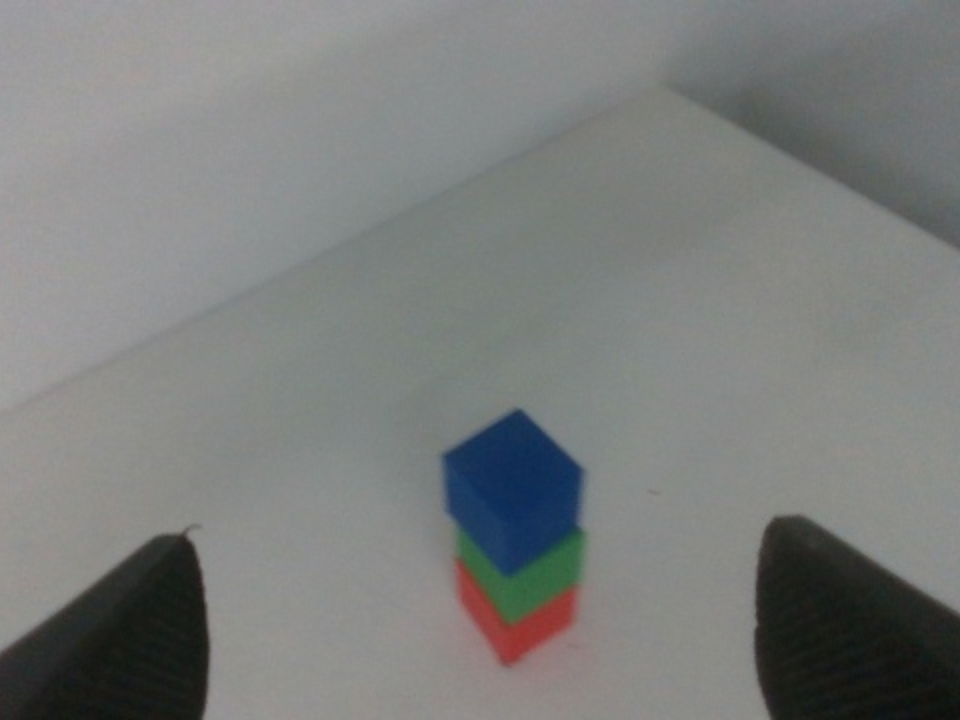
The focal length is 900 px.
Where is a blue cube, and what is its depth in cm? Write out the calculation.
Location: (513, 477)
Endpoints: (474, 437), (555, 543)
Apparent size = sqrt((555 - 474)**2 + (543 - 437)**2) = 133 px
Physical size ~ 6.6 cm
Distance = focal length * physical size / apparent size = 900 * 6.6 / 133 = 44.7 cm
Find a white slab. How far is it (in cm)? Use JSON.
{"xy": [775, 361], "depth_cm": 65.1}
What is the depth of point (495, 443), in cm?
44.1
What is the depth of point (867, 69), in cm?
91.7
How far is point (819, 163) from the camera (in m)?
1.027
